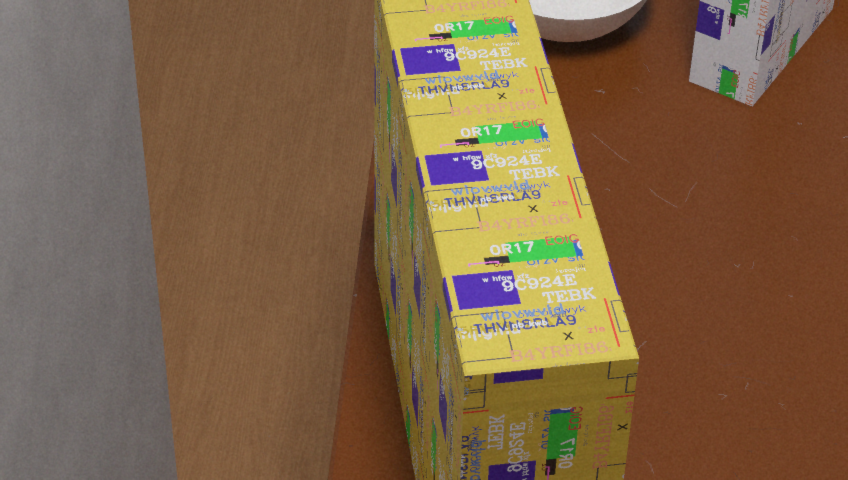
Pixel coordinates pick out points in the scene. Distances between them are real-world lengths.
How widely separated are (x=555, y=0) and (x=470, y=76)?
11.80 inches

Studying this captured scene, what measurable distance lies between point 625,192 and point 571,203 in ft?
0.804

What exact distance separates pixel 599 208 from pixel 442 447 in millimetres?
243

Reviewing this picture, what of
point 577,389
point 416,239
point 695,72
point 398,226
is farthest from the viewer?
point 695,72

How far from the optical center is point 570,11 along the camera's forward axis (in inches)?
40.82

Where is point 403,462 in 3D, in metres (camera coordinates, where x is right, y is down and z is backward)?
(-0.008, 0.089, -0.830)

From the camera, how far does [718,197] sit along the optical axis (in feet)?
3.103

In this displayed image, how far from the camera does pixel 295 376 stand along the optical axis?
6.638 feet

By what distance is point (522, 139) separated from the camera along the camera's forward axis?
72.9 centimetres

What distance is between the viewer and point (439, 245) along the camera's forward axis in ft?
2.264

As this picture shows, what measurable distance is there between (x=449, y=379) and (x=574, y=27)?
0.344 m

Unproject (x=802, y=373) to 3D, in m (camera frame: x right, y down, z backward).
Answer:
(0.157, 0.056, -0.869)

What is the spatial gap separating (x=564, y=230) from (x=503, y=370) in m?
0.067

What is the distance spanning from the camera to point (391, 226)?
824mm

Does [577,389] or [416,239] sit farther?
[416,239]

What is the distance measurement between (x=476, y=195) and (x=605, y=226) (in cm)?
23.2

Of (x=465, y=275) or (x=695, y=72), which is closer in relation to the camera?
(x=465, y=275)

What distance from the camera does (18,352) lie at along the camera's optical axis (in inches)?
44.98

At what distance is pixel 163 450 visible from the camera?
65.39 inches

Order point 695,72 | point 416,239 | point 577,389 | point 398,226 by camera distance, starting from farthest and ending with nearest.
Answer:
point 695,72
point 398,226
point 416,239
point 577,389

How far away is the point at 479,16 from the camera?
30.68 inches

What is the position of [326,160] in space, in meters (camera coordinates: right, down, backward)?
(-0.105, -0.086, -2.251)
